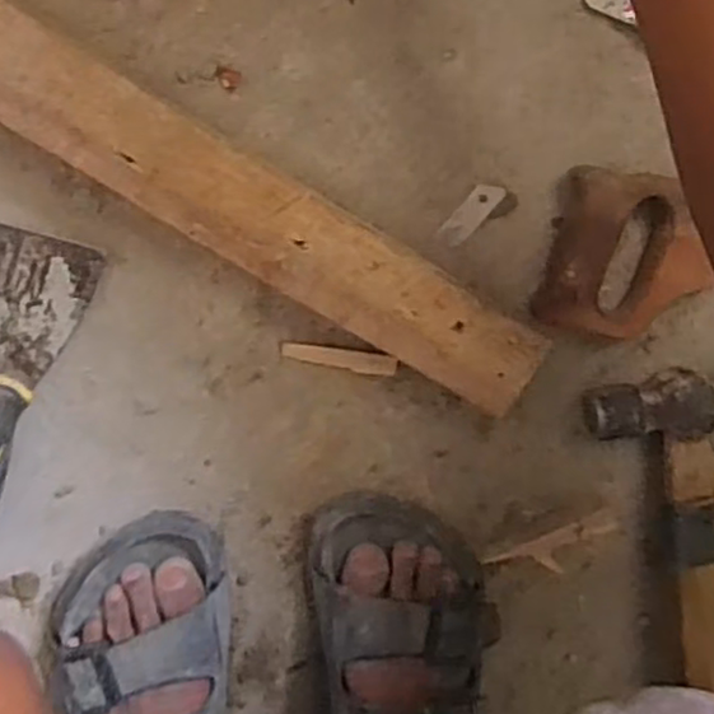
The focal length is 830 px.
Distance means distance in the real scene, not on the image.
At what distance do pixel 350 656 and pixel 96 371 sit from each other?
0.235 meters

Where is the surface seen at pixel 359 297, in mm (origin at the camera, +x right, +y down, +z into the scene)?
(1, -39, 500)

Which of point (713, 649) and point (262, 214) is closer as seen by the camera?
point (262, 214)

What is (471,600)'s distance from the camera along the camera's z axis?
57.5cm

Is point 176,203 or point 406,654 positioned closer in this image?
point 176,203

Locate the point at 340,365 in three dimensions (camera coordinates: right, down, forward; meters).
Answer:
(-0.011, 0.002, 0.549)

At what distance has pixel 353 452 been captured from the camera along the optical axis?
0.575 m

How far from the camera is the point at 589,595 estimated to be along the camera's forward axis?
24.76 inches

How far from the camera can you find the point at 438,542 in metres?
0.568

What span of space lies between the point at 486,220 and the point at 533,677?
323mm

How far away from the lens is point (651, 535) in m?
0.615

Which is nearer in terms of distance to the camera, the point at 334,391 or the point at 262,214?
the point at 262,214

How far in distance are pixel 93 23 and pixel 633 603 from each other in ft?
1.752

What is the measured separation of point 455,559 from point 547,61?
32.7cm

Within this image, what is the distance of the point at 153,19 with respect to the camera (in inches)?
18.63

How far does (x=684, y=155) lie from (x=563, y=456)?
0.285m

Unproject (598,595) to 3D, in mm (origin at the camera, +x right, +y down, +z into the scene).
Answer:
(171, 160, 630)

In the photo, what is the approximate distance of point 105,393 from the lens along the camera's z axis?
542 millimetres

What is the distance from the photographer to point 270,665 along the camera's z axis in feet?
1.999

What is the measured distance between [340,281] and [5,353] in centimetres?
20.9

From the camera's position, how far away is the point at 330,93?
49.7 cm
